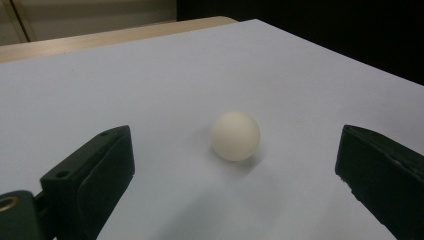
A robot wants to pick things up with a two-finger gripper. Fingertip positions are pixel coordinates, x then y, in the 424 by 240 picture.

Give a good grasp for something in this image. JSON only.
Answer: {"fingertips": [[199, 147], [263, 150]]}

